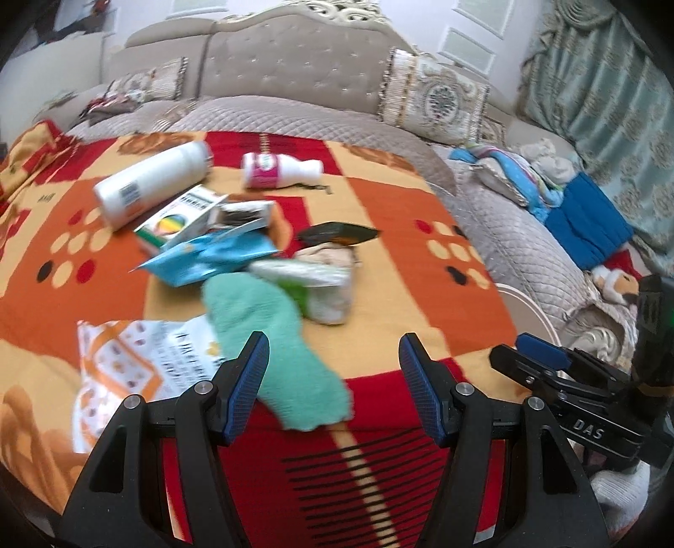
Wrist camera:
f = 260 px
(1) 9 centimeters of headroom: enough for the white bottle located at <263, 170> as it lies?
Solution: Yes.
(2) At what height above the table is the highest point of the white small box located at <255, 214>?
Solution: 8.5 centimeters.
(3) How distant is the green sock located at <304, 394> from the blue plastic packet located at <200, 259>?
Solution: 12.5 centimeters.
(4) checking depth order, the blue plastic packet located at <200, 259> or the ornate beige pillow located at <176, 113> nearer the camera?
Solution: The blue plastic packet.
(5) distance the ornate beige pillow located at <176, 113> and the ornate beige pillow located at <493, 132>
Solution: 203.3 centimeters.
